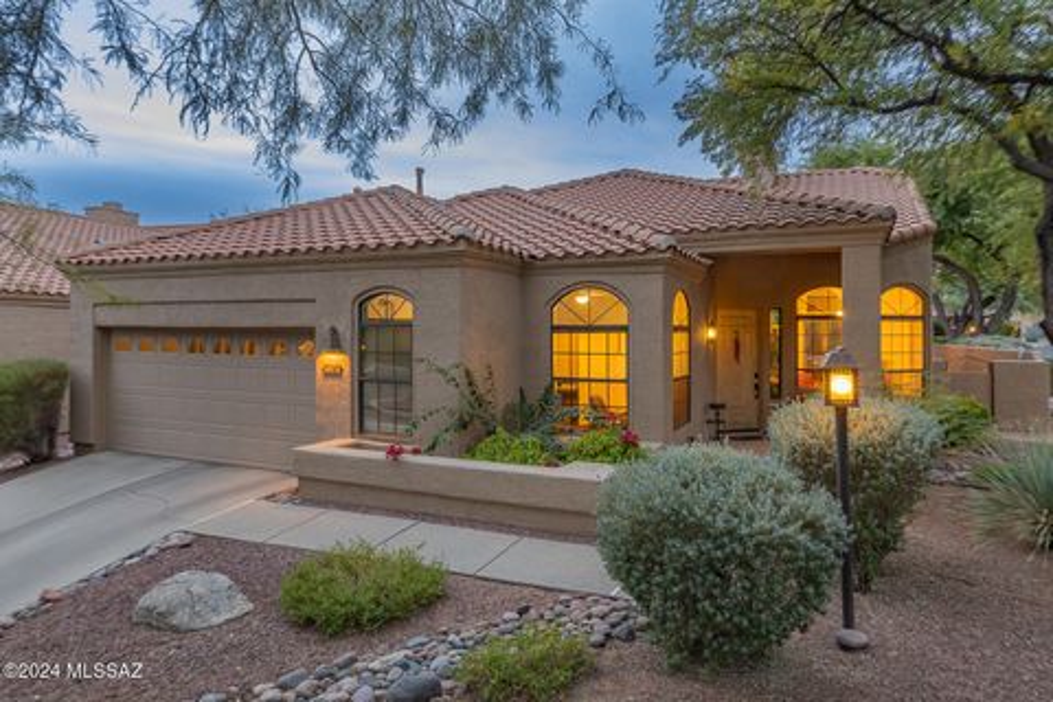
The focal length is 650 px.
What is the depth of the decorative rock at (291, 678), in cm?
490.2
